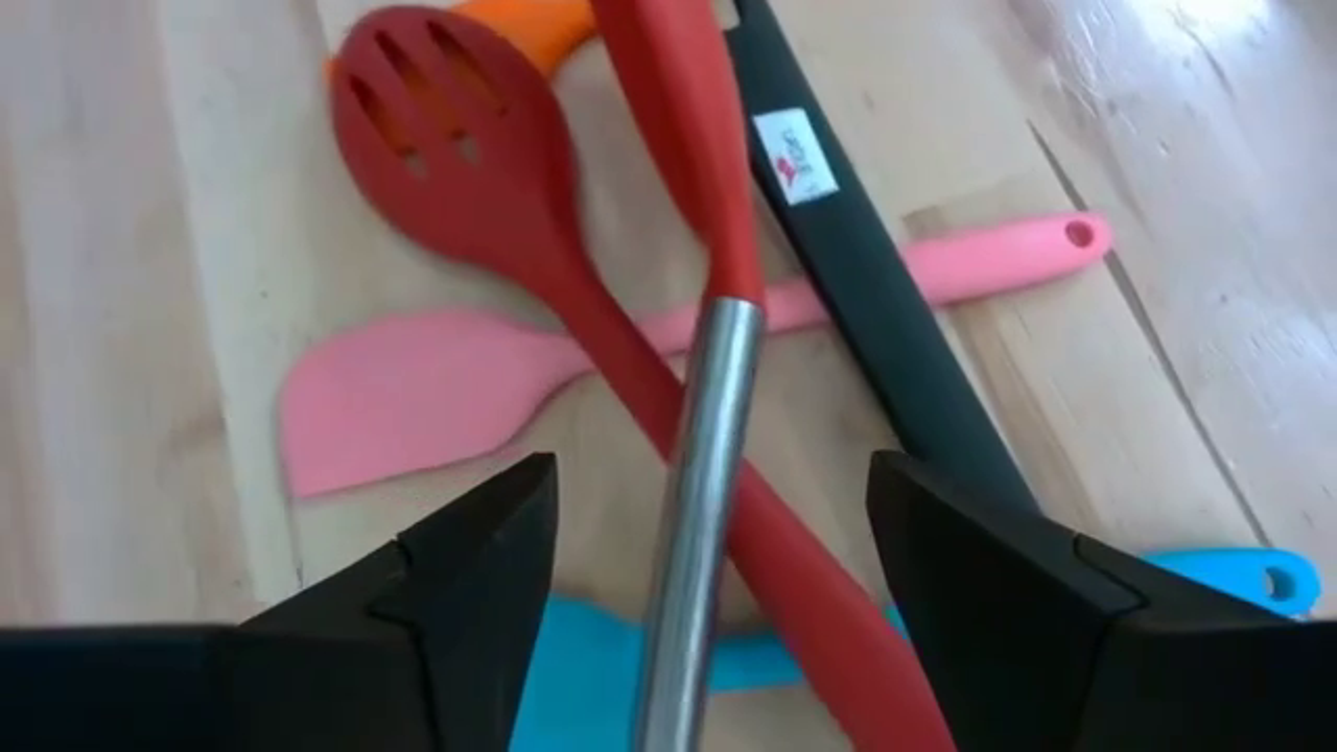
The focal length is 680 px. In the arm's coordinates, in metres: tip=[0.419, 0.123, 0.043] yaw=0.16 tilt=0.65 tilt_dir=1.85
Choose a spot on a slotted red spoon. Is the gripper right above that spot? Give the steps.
Slotted red spoon: at (471, 155)
Where the gripper would land: (732, 497)
Offset right in the picture ≈ -0.062 m
Offset up in the picture ≈ 0.085 m
Picture right, in the arm's axes = (cos(yaw), sin(yaw)) = (cos(0.16), sin(0.16)) = (0.987, 0.159)
Picture up, in the arm's axes = (-sin(yaw), cos(yaw)) = (-0.159, 0.987)
Move = offset right × picture right + offset up × picture up = -0.062 × (0.987, 0.159) + 0.085 × (-0.159, 0.987) = (-0.075, 0.074) m
Goal = tip + move = (0.419, 0.123) + (-0.075, 0.074) = (0.344, 0.197) m
Length of the move = √((-0.075)² + 0.074²) = 0.105 m
Lined up (within 0.02 m)? 0.105 ≥ 0.02, so no
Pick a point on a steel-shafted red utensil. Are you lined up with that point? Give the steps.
Steel-shafted red utensil: at (700, 418)
Where the gripper would land: (732, 497)
Offset right in the picture ≈ -0.006 m
Offset up in the picture ≈ 0.014 m
Picture right, in the arm's axes = (cos(yaw), sin(yaw)) = (cos(0.16), sin(0.16)) = (0.987, 0.159)
Picture up, in the arm's axes = (-sin(yaw), cos(yaw)) = (-0.159, 0.987)
Move = offset right × picture right + offset up × picture up = -0.006 × (0.987, 0.159) + 0.014 × (-0.159, 0.987) = (-0.008, 0.013) m
Goal = tip + move = (0.419, 0.123) + (-0.008, 0.013) = (0.411, 0.136) m
Length of the move = √((-0.008)² + 0.013²) = 0.015 m
Lined up (within 0.02 m)? 0.015 < 0.02, so yes
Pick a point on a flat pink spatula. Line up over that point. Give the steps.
Flat pink spatula: at (418, 397)
Where the gripper would land: (732, 497)
Offset right in the picture ≈ -0.075 m
Offset up in the picture ≈ 0.027 m
Picture right, in the arm's axes = (cos(yaw), sin(yaw)) = (cos(0.16), sin(0.16)) = (0.987, 0.159)
Picture up, in the arm's axes = (-sin(yaw), cos(yaw)) = (-0.159, 0.987)
Move = offset right × picture right + offset up × picture up = -0.075 × (0.987, 0.159) + 0.027 × (-0.159, 0.987) = (-0.078, 0.015) m
Goal = tip + move = (0.419, 0.123) + (-0.078, 0.015) = (0.341, 0.138) m
Length of the move = √((-0.078)² + 0.015²) = 0.079 m
Lined up to begin with (within 0.02 m)? 0.079 ≥ 0.02, so no
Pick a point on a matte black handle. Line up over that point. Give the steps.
Matte black handle: at (878, 314)
Where the gripper would land: (732, 497)
Offset right in the picture ≈ 0.033 m
Offset up in the picture ≈ 0.043 m
Picture right, in the arm's axes = (cos(yaw), sin(yaw)) = (cos(0.16), sin(0.16)) = (0.987, 0.159)
Picture up, in the arm's axes = (-sin(yaw), cos(yaw)) = (-0.159, 0.987)
Move = offset right × picture right + offset up × picture up = 0.033 × (0.987, 0.159) + 0.043 × (-0.159, 0.987) = (0.026, 0.048) m
Goal = tip + move = (0.419, 0.123) + (0.026, 0.048) = (0.445, 0.171) m
Length of the move = √(0.026² + 0.048²) = 0.055 m
Lined up to begin with (within 0.02 m)? 0.055 ≥ 0.02, so no
